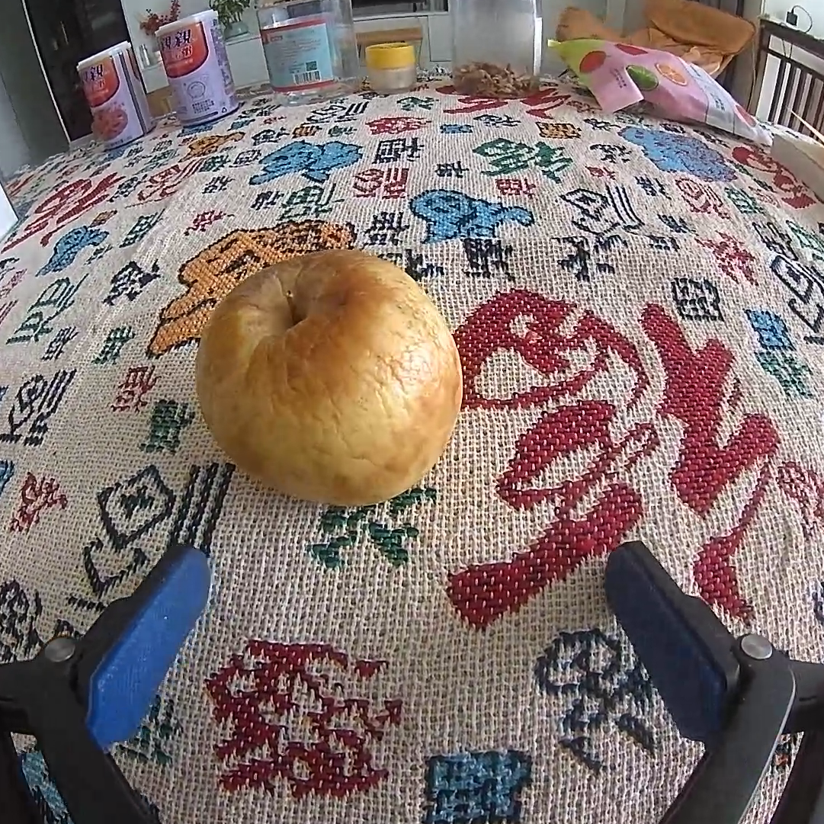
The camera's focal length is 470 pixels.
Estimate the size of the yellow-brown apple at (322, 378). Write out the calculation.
Real span ≈ 6.1 cm
Endpoints: (196, 378), (461, 378)
Span in the image = 461 − 196 = 265 px
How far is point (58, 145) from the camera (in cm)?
249.1
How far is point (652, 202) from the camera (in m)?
0.21
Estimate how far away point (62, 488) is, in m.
0.13
